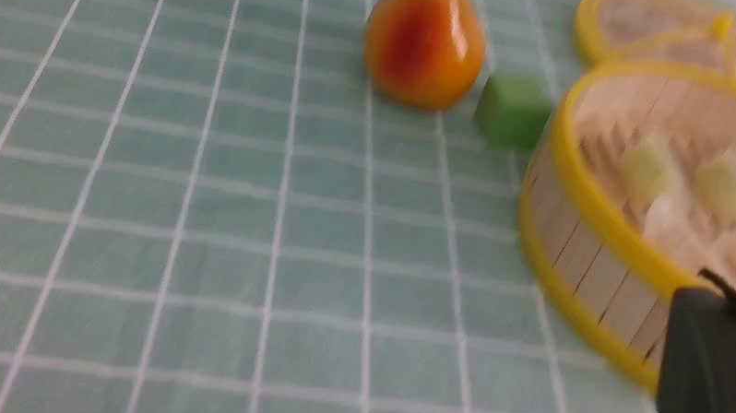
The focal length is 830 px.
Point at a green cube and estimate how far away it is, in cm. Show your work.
Location: (511, 115)
Opposite edges: (498, 147), (527, 78)
Size in the image = √((527 - 498)² + (147 - 78)²) = 75 px
Real size ≈ 5.0 cm
Distance from the camera = focal length · real size / size in the image = 830 · 5.0 / 75 = 55.3 cm
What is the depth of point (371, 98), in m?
0.550
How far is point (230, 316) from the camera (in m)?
0.384
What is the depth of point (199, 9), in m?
0.579
